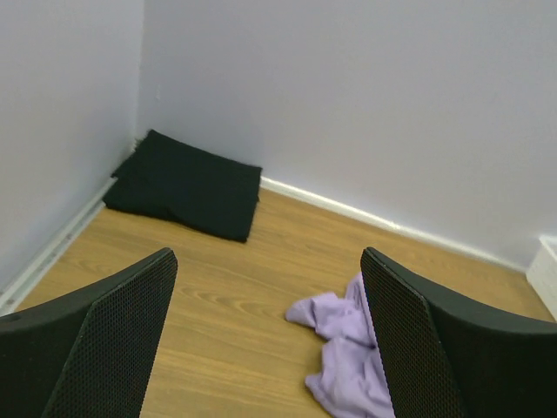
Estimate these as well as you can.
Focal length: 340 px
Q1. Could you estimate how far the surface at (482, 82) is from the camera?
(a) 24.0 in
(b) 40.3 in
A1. a

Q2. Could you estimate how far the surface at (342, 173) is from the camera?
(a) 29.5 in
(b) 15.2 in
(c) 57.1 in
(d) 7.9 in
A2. a

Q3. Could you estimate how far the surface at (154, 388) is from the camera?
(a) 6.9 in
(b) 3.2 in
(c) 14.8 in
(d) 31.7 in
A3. c

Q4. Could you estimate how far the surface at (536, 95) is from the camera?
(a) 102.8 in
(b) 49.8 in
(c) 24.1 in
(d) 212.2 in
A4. c

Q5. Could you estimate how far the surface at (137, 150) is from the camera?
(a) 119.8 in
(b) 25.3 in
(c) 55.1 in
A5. b

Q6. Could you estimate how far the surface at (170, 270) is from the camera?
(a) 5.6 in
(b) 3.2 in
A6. a

